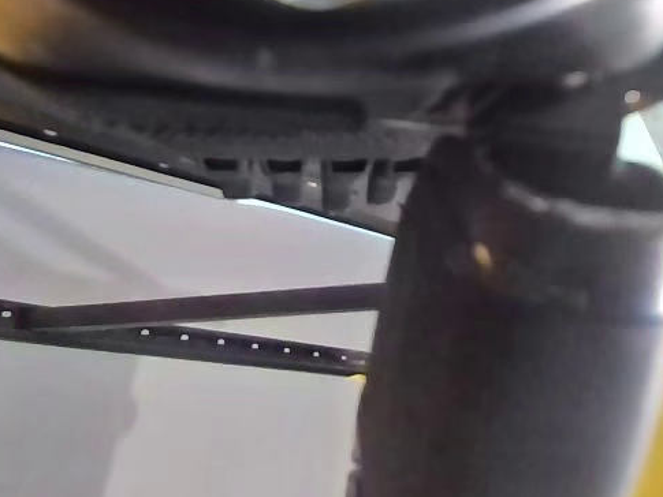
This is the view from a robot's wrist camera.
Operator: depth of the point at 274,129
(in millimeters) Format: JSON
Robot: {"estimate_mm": 58}
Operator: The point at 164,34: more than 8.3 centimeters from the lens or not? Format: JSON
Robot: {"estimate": false}
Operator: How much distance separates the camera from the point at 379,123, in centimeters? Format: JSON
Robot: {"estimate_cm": 5.7}
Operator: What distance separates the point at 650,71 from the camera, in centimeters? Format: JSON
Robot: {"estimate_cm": 5.4}
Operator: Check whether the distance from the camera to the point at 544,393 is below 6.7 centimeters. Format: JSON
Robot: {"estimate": true}
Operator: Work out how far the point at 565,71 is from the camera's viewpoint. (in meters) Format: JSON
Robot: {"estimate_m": 0.052}
